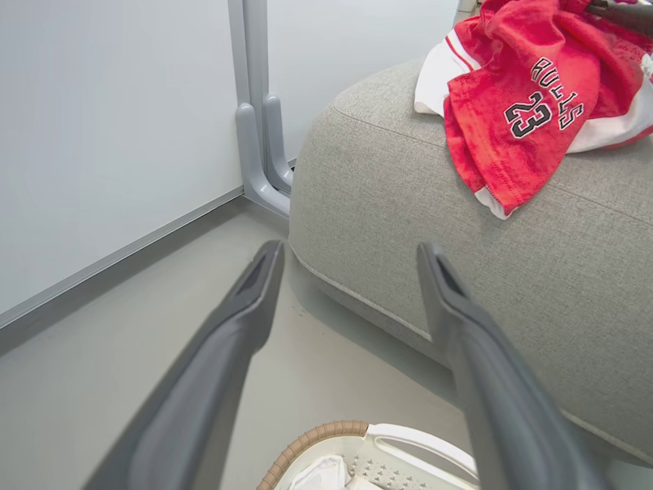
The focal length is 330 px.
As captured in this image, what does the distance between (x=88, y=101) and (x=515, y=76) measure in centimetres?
49.1

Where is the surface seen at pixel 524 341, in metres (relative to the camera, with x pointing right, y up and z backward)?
(0.193, -0.094, -0.311)

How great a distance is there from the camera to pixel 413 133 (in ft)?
1.104

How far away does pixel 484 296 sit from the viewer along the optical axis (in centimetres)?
31.7

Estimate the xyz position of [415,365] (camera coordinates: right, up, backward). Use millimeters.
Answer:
(127, -170, -460)

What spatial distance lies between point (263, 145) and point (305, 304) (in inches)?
13.37

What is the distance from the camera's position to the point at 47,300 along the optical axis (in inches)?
19.34

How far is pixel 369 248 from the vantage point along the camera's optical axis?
0.381 meters

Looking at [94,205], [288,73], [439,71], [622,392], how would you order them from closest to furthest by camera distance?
[622,392] → [439,71] → [94,205] → [288,73]

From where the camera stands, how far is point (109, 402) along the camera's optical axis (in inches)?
15.41

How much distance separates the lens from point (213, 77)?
1.798 ft

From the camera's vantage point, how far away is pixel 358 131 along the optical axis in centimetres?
36.2

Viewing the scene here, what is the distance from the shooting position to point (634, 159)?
27.4 cm

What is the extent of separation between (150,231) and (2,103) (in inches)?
10.24

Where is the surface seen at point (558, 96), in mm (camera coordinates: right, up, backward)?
(201, 129, -280)

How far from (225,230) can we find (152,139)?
20.6 centimetres

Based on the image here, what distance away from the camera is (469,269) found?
316 millimetres

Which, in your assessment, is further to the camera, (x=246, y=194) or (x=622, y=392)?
(x=246, y=194)

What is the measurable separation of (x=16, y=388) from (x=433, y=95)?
23.27 inches

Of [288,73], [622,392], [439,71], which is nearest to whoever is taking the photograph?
[622,392]

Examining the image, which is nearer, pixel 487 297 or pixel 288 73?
pixel 487 297

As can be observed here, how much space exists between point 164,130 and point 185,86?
7.3 cm

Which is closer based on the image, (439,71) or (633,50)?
(633,50)
